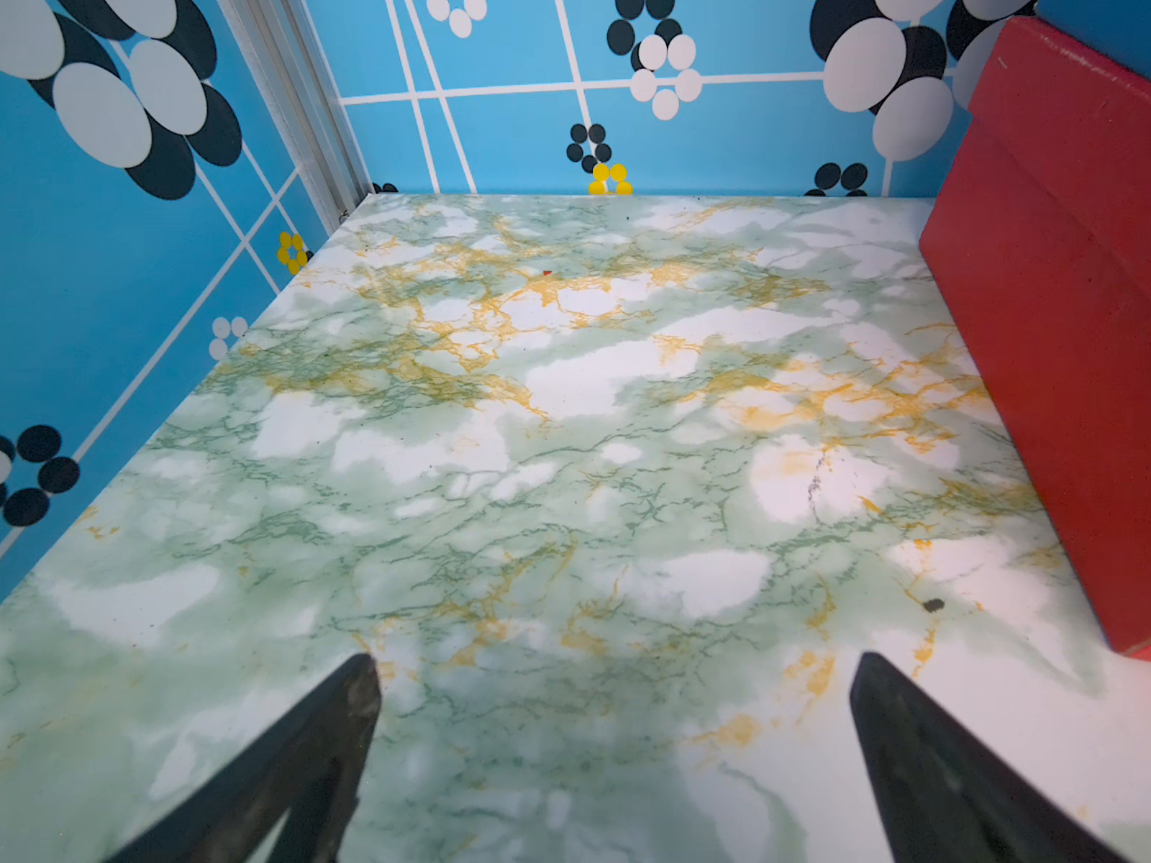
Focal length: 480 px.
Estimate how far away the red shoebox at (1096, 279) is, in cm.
16.9
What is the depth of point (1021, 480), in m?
0.20
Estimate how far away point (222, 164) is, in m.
0.33
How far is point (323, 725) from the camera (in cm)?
8.5
